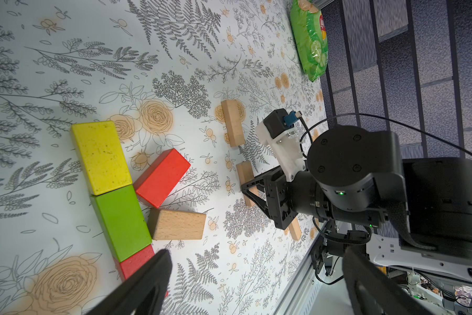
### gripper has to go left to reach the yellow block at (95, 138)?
yes

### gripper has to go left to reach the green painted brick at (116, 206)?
yes

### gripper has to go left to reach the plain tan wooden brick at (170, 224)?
yes

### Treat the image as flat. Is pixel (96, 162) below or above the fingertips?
In the image, pixel (96, 162) is above the fingertips.

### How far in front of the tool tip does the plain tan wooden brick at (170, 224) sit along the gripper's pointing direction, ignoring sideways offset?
8 centimeters.

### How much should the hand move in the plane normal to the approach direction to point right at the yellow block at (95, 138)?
The in-plane displacement from the gripper axis to the yellow block at (95, 138) amounts to 14 centimeters left and 3 centimeters up.

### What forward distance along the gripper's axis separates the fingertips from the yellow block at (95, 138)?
Estimated 8 centimeters.

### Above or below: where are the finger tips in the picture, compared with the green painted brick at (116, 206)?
The finger tips appear below the green painted brick at (116, 206) in the picture.

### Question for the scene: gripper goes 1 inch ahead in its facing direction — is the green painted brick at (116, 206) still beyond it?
yes

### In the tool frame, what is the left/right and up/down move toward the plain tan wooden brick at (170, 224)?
It's 9 centimeters left and 6 centimeters down in the gripper's frame.

